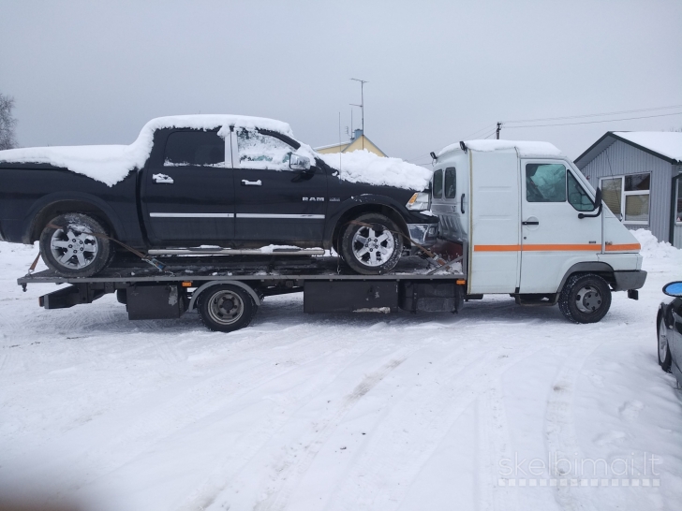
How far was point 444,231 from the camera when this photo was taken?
7328 mm

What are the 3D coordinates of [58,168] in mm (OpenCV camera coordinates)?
(-3549, -1089, 5809)

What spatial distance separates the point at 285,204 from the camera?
613cm

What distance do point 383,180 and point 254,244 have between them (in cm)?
196

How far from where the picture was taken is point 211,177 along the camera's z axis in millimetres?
6008

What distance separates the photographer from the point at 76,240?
595 centimetres

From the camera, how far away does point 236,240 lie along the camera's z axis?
6184 millimetres

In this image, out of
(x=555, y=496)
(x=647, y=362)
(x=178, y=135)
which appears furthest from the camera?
(x=178, y=135)

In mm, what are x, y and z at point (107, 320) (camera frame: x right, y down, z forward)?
(-3588, 1000, 7098)

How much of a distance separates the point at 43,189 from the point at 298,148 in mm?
3247

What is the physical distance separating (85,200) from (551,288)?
6324 millimetres

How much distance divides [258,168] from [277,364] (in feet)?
8.53

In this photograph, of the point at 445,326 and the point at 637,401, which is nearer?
the point at 637,401

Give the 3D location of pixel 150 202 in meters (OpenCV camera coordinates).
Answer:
(-2.45, -0.68, 5.95)

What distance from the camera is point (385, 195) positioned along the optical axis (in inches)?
244

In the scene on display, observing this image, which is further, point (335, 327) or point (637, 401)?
point (335, 327)

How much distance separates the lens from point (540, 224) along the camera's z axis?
6355 mm

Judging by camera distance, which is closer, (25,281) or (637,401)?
(637,401)

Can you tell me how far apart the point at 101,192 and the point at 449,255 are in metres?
4.81

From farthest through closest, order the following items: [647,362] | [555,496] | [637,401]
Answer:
[647,362] → [637,401] → [555,496]

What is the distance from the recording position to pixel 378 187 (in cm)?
621

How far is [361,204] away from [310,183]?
0.73m

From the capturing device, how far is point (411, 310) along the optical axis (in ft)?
21.2
